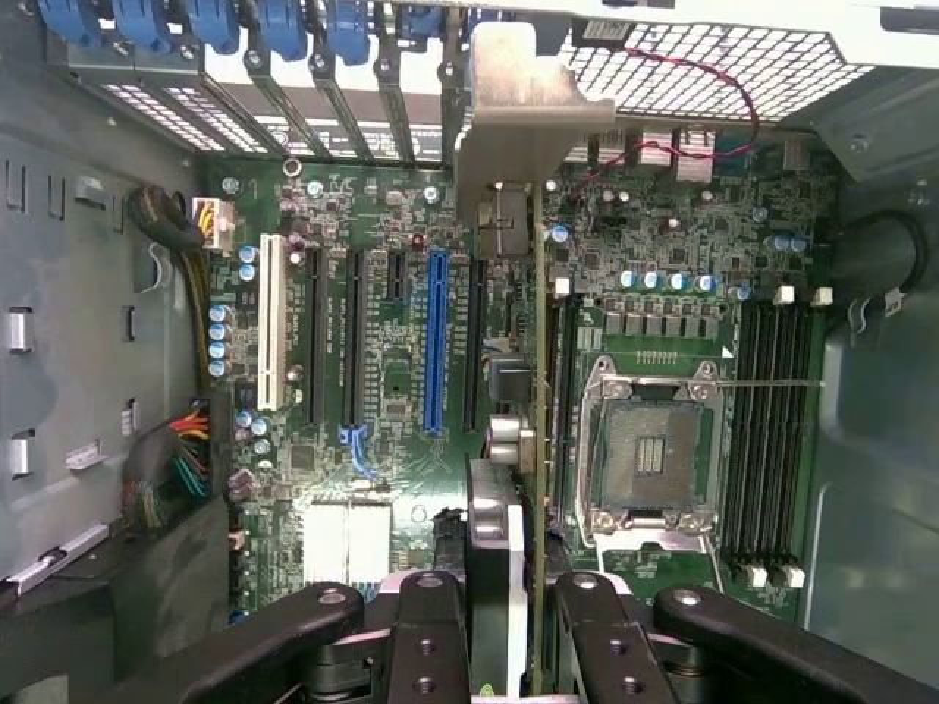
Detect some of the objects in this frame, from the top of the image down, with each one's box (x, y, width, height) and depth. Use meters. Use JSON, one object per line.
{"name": "green motherboard", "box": [208, 144, 628, 466], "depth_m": 0.294}
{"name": "black cable", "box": [128, 185, 82, 208], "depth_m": 0.227}
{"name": "black cable", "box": [826, 210, 104, 124], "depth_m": 0.271}
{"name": "multicolored cable bundle", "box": [170, 409, 41, 90], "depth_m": 0.263}
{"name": "multicolored cable bundle", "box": [123, 478, 44, 53], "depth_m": 0.229}

